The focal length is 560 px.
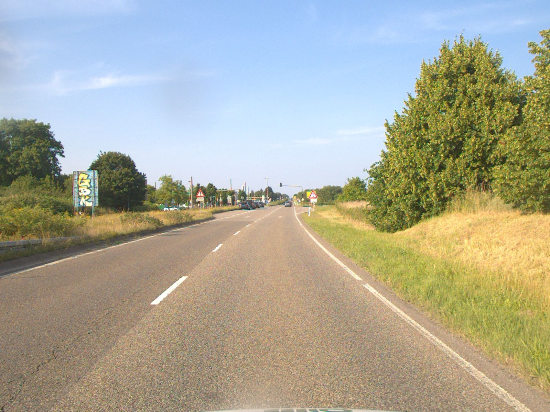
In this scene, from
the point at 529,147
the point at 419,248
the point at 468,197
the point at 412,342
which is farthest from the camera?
the point at 468,197

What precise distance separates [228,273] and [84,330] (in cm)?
543

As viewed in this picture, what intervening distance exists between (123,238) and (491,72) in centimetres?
1775

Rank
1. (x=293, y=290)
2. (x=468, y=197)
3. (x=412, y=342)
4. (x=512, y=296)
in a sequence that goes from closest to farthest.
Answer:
1. (x=412, y=342)
2. (x=512, y=296)
3. (x=293, y=290)
4. (x=468, y=197)

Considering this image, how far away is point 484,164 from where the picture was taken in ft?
80.2

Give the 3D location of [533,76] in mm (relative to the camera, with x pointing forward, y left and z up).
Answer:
(14780, -6902, 3312)

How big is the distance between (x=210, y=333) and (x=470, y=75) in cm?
2316

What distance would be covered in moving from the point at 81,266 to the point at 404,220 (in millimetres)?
16840

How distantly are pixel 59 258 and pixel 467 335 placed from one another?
37.3ft

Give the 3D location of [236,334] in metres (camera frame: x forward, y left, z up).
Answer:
(6.39, 0.45, -1.40)

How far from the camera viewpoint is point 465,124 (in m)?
25.2

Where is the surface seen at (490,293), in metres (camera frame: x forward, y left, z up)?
(8.31, -3.23, -1.25)

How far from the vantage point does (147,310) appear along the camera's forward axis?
7804 mm

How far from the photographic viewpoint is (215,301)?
8.42 m

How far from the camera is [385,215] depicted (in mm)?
25989

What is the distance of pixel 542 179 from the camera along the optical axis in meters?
14.5

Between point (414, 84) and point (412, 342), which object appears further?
point (414, 84)

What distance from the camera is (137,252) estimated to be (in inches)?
648

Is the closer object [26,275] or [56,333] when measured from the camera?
[56,333]

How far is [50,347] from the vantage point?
18.7 feet

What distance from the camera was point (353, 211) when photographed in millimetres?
51153

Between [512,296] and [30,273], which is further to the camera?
[30,273]

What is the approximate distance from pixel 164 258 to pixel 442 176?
1409cm
